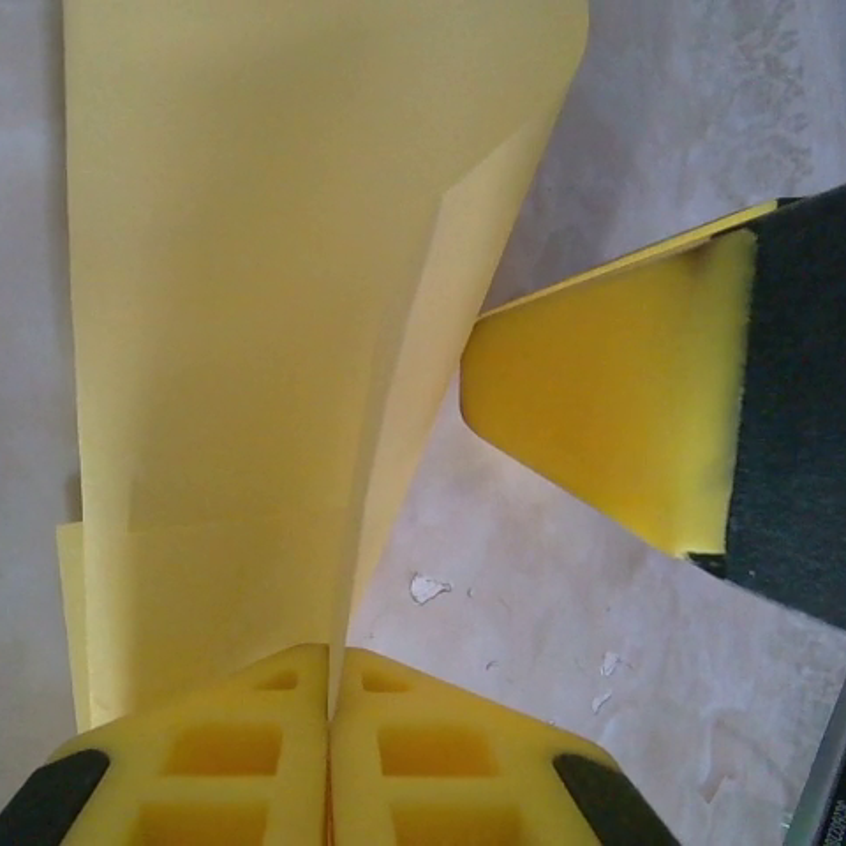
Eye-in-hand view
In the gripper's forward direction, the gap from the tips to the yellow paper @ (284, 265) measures 3.9 centimetres.
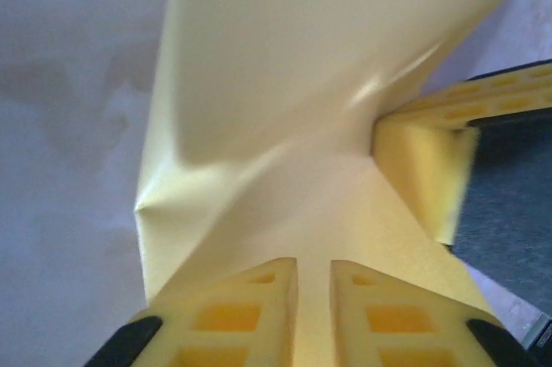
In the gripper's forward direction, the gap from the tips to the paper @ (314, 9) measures 3.0 centimetres.
